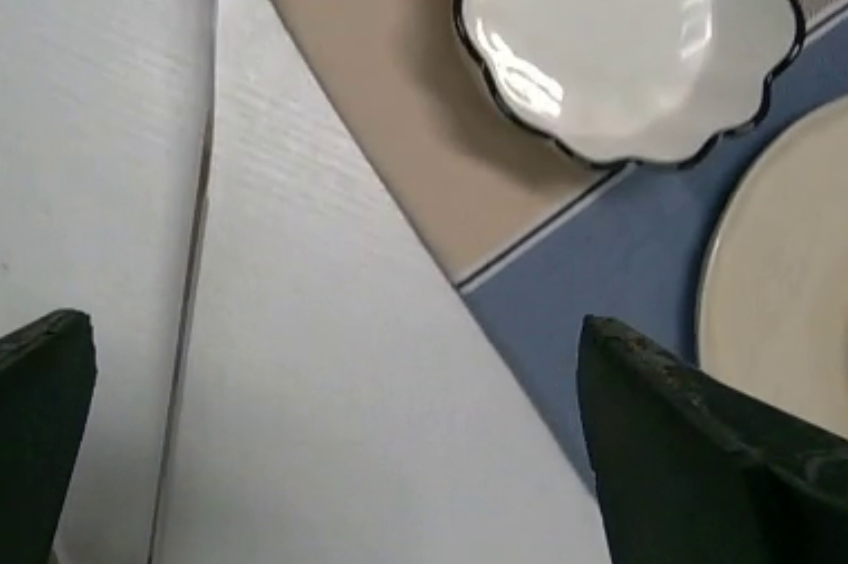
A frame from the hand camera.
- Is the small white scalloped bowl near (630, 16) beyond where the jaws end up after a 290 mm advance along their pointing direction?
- nope
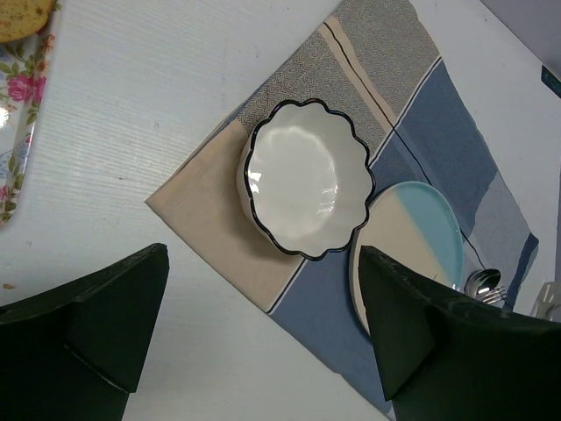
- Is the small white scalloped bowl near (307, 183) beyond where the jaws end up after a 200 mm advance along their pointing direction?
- nope
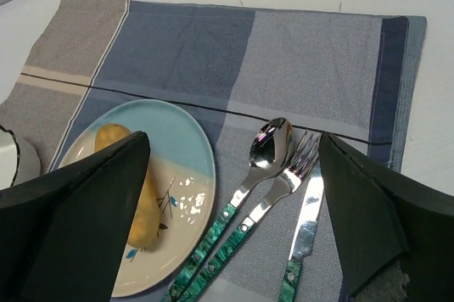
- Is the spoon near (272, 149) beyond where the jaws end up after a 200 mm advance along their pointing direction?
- nope
